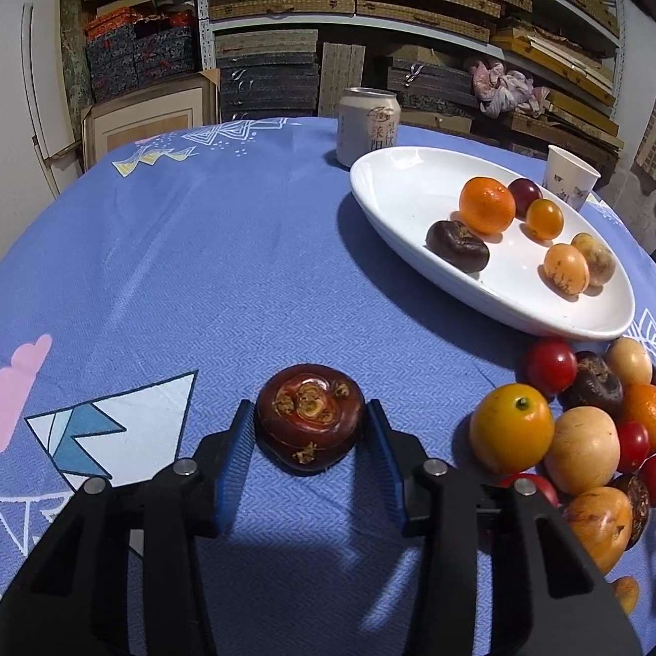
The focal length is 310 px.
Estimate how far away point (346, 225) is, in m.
0.22
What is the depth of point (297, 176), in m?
0.28
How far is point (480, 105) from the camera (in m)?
0.83
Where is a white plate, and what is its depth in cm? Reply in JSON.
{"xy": [407, 187], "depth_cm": 24.2}
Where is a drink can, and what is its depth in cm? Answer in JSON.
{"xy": [368, 112], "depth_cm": 23.9}
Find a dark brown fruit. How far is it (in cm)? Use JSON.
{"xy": [309, 415], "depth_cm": 10.8}
